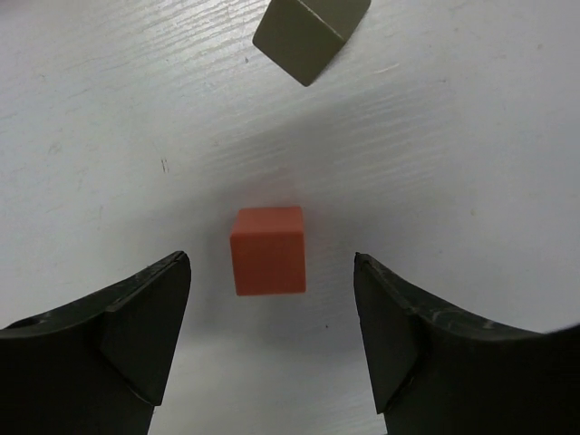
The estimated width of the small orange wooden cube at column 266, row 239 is 0.029 metres.
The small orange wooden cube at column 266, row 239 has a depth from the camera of 0.141 metres.
